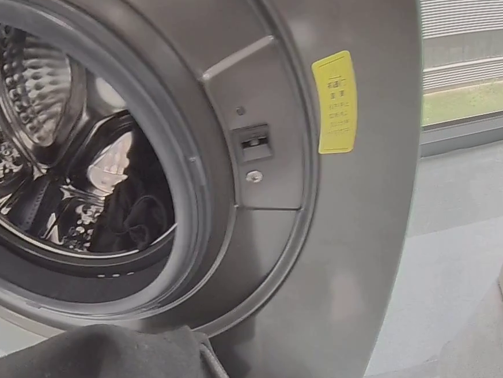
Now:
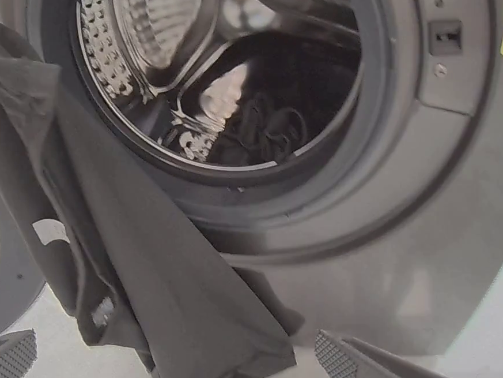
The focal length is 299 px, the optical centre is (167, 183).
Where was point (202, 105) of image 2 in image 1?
[90, 178]
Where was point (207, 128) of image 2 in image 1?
[98, 199]
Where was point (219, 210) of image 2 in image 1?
[87, 304]
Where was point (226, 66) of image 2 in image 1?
[105, 141]
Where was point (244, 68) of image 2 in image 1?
[121, 142]
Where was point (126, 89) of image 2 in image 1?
[14, 169]
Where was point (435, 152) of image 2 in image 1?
[268, 248]
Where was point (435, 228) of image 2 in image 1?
[292, 308]
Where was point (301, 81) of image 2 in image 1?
hidden
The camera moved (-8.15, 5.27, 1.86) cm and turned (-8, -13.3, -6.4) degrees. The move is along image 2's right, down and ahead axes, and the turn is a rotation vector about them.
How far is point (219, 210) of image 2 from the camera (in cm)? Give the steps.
Match in image 1: (87, 304)
Lens distortion: too large to triangulate
Depth ~ 32.1 cm
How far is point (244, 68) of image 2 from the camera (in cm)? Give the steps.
Match in image 1: (121, 142)
Lens distortion: too large to triangulate
Depth ~ 49.4 cm
